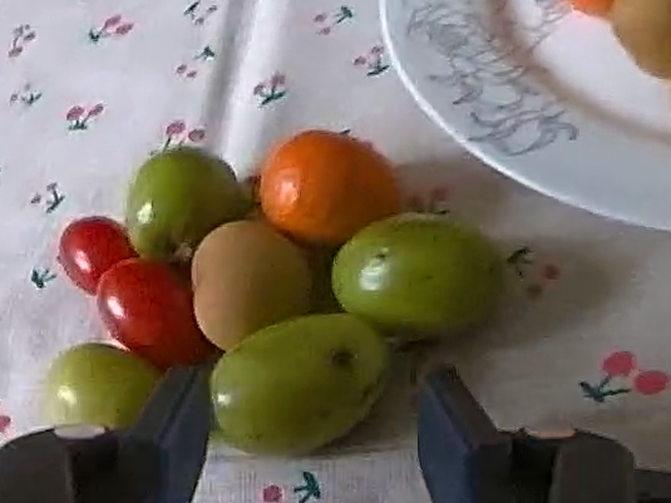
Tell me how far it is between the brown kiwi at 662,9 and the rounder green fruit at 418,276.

around 4 inches

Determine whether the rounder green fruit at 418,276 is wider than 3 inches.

no

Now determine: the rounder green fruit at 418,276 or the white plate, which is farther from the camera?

the white plate

